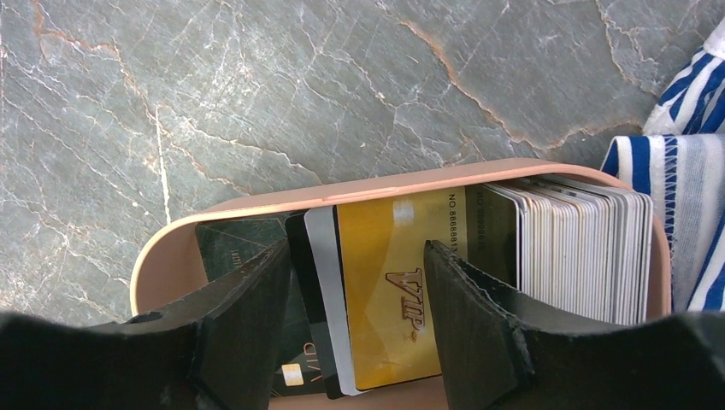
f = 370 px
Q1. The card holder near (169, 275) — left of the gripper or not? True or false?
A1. true

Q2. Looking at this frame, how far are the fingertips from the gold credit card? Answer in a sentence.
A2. The gap from the gripper tips to the gold credit card is around 1.5 centimetres.

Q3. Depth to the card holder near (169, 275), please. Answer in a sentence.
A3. Measured from the camera, the card holder near (169, 275) is 15.1 centimetres away.

